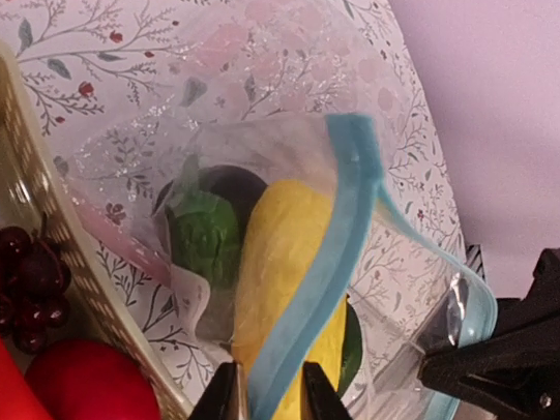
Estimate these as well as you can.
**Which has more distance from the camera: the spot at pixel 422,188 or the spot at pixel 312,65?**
The spot at pixel 422,188

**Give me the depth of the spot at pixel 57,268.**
14.4 centimetres

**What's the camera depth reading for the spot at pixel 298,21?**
37.2 centimetres

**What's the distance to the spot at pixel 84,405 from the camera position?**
13.0 centimetres

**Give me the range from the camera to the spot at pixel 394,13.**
60.0 centimetres

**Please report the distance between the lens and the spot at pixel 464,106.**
57.4 centimetres

